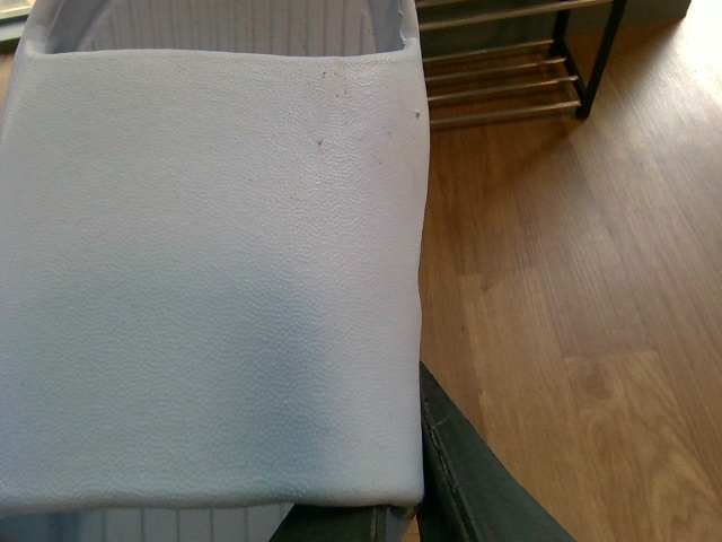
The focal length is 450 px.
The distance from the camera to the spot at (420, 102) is 3.2 in.
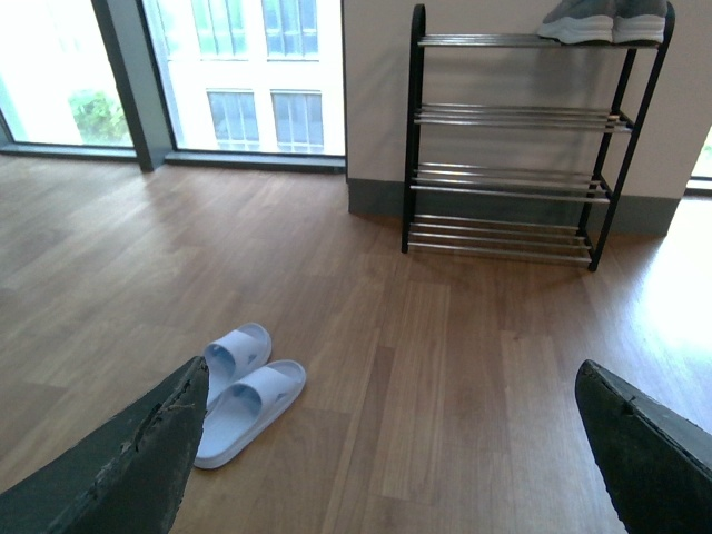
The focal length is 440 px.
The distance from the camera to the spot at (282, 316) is 38.0 in.
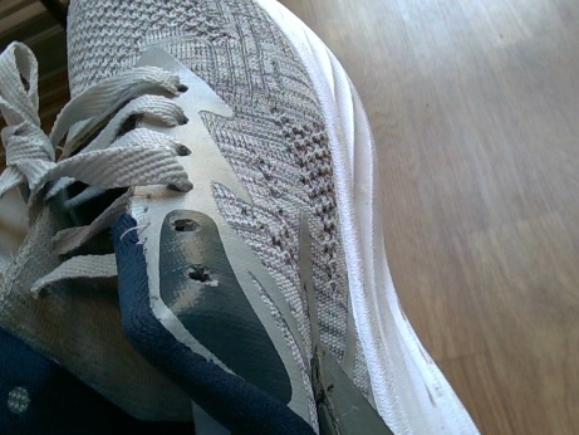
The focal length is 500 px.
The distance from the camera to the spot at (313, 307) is 4.3 in.
